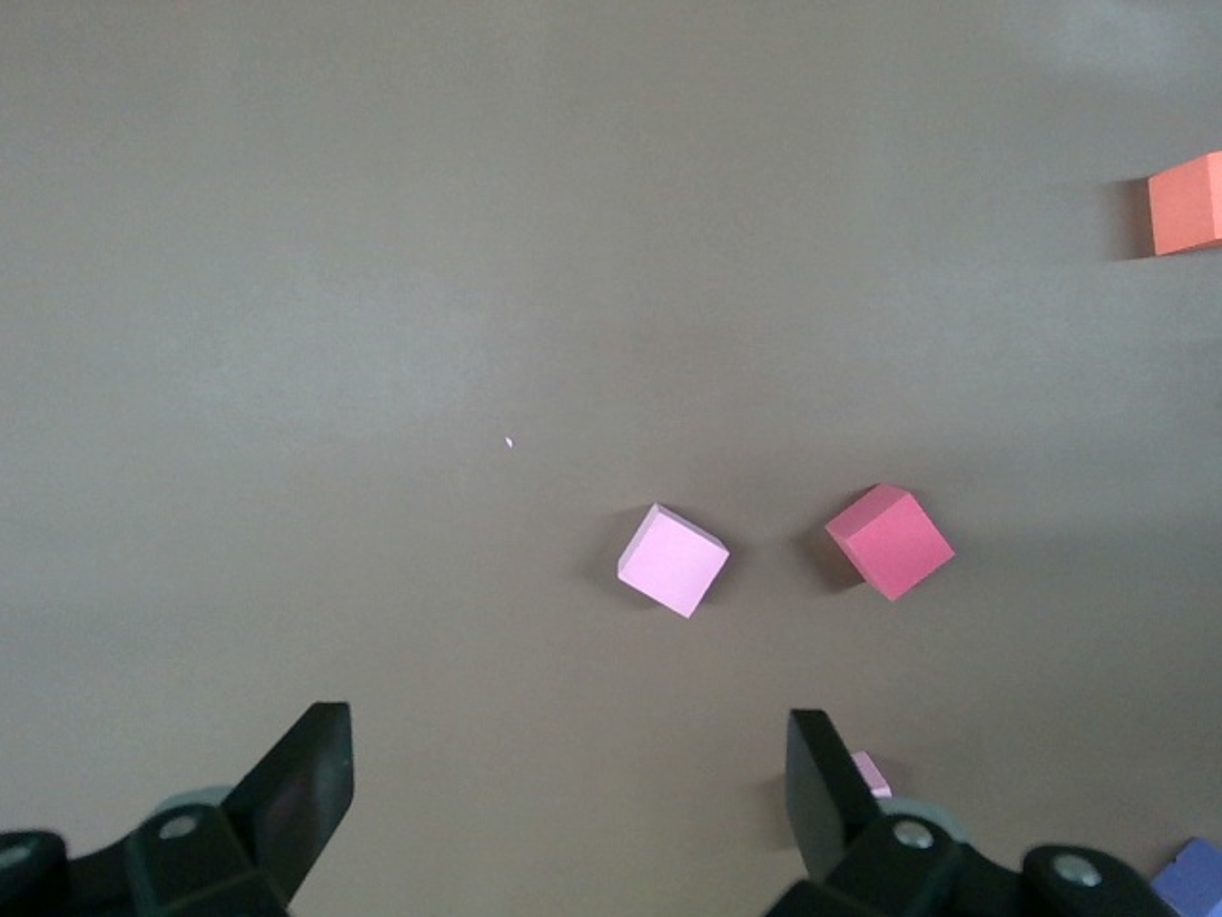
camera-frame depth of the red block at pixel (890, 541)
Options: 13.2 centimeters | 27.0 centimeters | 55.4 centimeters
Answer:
55.4 centimeters
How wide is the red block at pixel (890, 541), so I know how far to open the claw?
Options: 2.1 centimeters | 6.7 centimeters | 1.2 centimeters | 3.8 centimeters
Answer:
6.7 centimeters
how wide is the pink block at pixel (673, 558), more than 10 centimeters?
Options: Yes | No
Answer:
No
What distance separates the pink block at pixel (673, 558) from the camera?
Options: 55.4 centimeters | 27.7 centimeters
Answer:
55.4 centimeters
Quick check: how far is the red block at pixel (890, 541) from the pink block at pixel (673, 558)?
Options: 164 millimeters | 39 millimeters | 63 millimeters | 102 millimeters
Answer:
164 millimeters
